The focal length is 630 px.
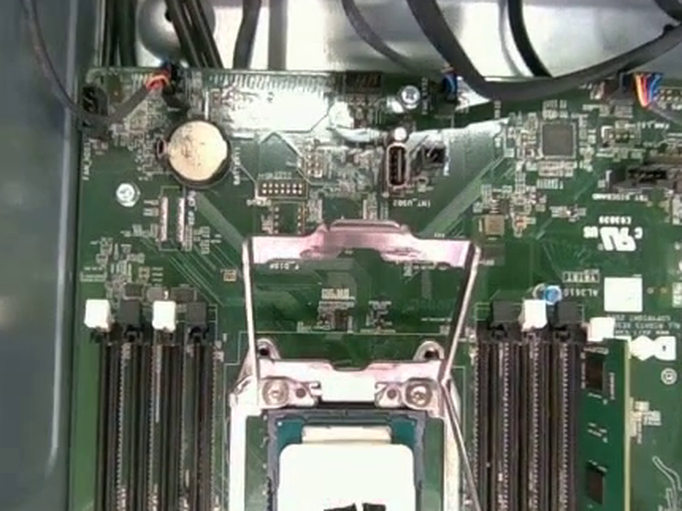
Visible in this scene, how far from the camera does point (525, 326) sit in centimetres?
20.0

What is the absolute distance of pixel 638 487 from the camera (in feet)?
0.695

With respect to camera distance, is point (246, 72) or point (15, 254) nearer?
point (15, 254)

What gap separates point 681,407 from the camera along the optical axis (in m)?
0.215

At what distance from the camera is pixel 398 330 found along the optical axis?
211mm

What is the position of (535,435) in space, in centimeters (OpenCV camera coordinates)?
(6.4, 5.9, 20.7)

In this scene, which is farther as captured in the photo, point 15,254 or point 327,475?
point 327,475

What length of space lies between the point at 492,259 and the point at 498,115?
0.050 metres

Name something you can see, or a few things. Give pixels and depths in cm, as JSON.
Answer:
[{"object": "green motherboard", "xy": [292, 142], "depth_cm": 21.5}, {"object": "cpu", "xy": [344, 481], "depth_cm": 19.7}]

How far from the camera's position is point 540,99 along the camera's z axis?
0.222 m

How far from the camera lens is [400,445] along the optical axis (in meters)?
0.200

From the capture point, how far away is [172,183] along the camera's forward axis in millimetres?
211

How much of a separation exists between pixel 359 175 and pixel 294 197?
23mm

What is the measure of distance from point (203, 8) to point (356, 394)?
0.151 meters

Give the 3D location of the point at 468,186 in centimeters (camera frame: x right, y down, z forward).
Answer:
(4.3, -2.3, 21.7)

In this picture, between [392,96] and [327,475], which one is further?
[392,96]

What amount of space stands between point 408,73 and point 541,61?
0.178 ft

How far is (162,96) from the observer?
0.671 ft
